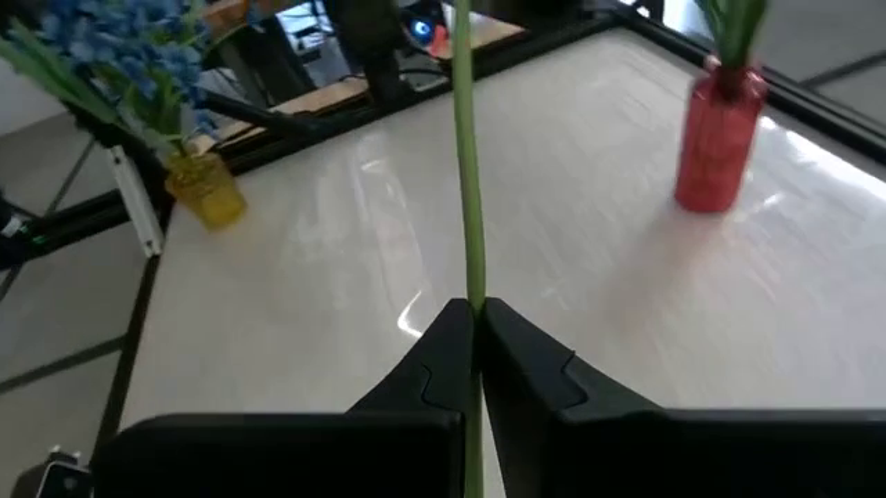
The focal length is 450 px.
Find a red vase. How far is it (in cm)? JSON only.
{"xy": [727, 98], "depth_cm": 33.0}
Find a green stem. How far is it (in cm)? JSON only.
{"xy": [463, 71], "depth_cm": 15.4}
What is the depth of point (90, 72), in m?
0.410
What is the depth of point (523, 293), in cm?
39.6
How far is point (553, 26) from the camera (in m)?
0.707
